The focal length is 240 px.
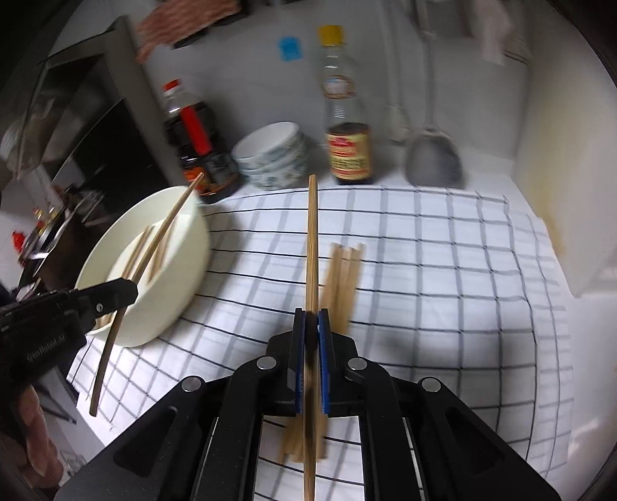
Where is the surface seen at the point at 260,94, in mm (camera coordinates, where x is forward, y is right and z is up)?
(345, -89, 304)

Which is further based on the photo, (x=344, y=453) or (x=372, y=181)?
(x=372, y=181)

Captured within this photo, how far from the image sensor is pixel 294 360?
84 mm

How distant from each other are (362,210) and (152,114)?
489mm

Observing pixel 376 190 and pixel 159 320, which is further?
pixel 376 190

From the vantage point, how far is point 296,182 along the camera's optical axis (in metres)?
0.384

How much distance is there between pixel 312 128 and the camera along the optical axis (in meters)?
0.387

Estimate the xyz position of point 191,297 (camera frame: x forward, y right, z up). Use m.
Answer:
(0.281, -0.155, -0.045)

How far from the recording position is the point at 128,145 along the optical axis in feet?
1.214

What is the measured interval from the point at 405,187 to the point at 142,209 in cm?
47.1

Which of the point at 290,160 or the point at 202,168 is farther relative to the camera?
the point at 202,168

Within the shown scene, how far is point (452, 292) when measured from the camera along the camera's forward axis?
0.222m

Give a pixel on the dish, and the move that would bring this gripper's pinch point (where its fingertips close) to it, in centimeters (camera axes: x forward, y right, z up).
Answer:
(181, 277), offset (12.5, -15.3, 1.9)

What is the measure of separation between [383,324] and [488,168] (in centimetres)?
37.5

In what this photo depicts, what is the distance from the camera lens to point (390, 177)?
36.8 centimetres

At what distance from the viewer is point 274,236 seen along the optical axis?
0.332 m

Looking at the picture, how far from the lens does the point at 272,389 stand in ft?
0.233

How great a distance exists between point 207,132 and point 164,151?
6.74 inches
